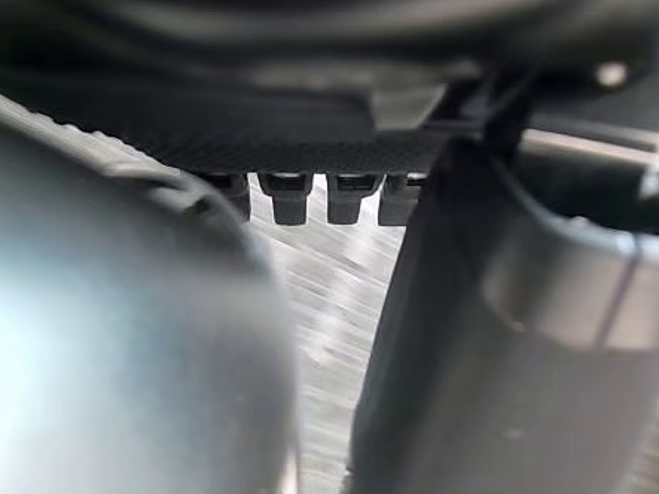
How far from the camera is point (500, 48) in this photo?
0.150 feet

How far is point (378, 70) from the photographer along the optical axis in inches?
1.91

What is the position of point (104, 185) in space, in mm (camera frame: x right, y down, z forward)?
(-35, -10, 71)

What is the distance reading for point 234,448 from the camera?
0.066 metres

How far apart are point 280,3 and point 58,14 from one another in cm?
2.2

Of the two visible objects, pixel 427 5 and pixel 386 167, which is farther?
pixel 386 167

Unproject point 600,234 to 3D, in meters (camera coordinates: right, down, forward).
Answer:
(0.026, -0.001, 0.043)

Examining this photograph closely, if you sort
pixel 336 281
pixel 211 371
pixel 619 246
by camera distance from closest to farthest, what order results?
pixel 619 246 < pixel 211 371 < pixel 336 281

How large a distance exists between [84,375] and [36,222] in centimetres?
2.2

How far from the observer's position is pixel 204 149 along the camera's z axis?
0.064 meters

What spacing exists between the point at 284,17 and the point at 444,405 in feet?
0.150

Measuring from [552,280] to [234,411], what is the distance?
0.049m

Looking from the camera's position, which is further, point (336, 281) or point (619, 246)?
point (336, 281)

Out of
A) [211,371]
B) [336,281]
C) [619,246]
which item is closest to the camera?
[619,246]

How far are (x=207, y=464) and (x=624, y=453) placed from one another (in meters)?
0.054

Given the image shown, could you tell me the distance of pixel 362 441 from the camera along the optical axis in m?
0.066

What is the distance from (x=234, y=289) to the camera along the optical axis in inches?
3.04

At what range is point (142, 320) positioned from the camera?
6.0cm

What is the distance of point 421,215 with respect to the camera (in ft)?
0.201

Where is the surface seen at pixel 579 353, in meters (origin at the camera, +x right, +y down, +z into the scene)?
(0.026, 0.011, 0.046)

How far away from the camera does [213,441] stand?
0.208 feet

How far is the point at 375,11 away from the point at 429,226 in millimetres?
25

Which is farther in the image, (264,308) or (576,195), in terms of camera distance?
(264,308)
